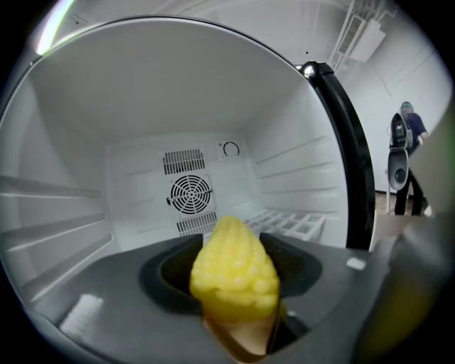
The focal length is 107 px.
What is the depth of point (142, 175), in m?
0.184
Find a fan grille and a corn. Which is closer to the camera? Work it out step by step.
Fan grille: pixel (190, 193), depth ≈ 22.1 cm
Corn: pixel (232, 274), depth ≈ 6.7 cm
Depths: 6.7 < 22.1
Closer to the camera: corn
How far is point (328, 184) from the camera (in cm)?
13.7
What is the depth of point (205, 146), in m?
0.252
